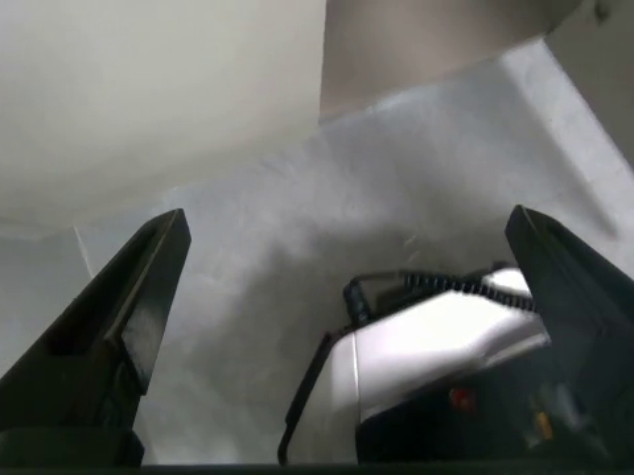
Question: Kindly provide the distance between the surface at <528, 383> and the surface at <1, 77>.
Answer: 54.9cm

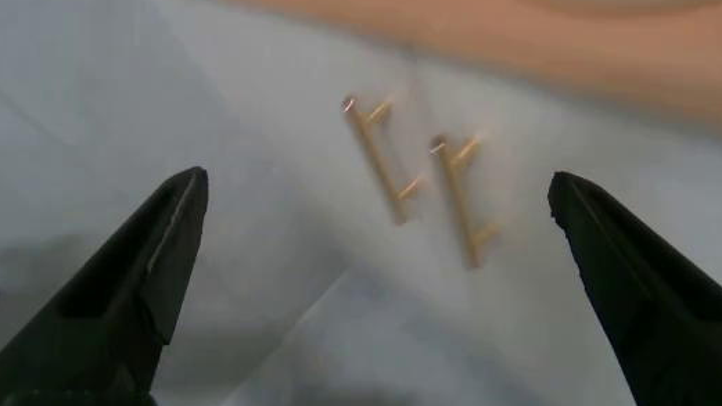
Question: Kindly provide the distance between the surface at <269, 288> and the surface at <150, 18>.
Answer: 54.4cm

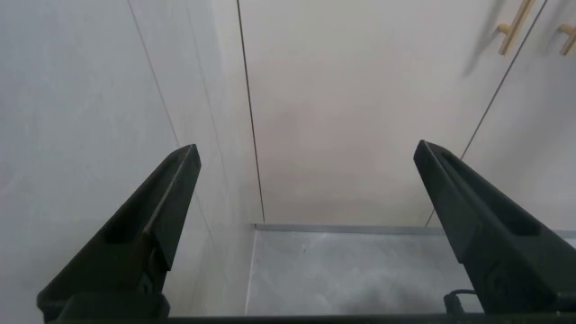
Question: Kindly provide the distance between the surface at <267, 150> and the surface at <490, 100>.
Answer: 38.6cm

